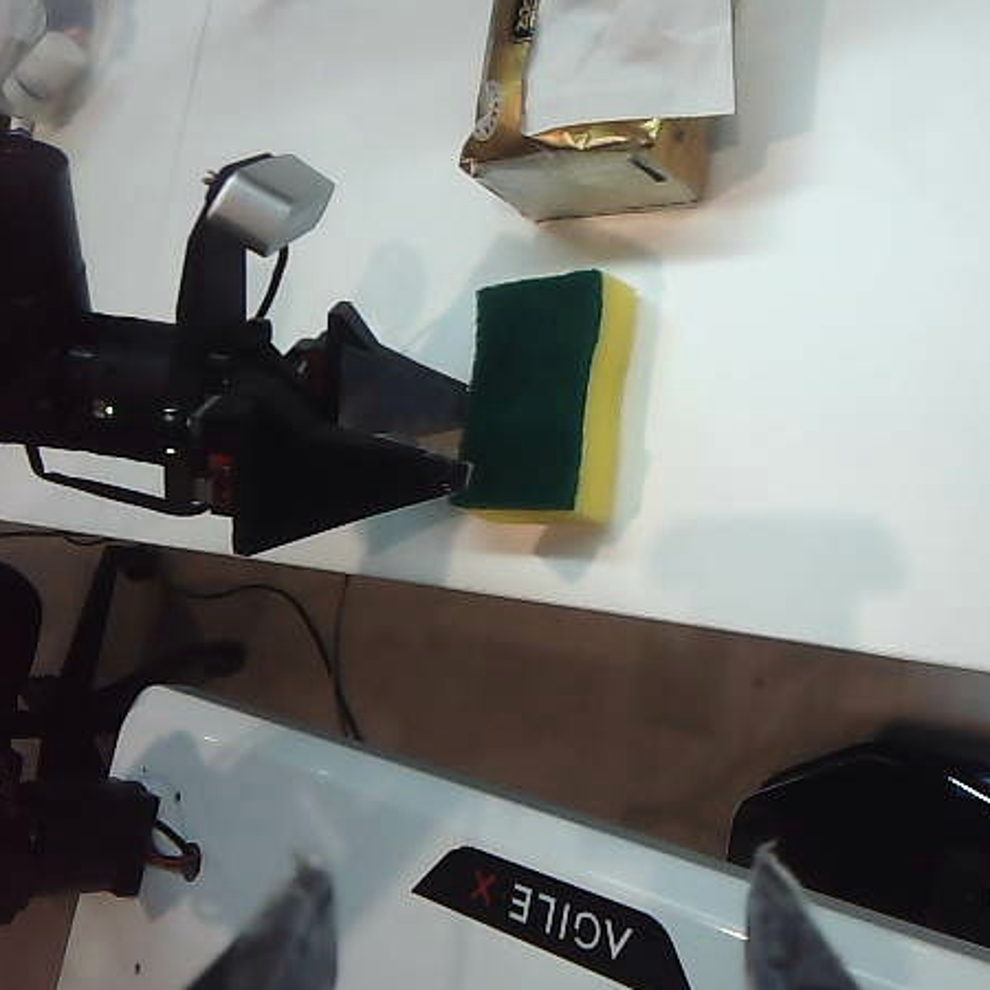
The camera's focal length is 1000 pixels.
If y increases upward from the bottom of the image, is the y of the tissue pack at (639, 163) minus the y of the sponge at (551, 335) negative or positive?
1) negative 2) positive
2
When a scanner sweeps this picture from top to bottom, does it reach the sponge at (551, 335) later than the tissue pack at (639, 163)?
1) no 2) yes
2
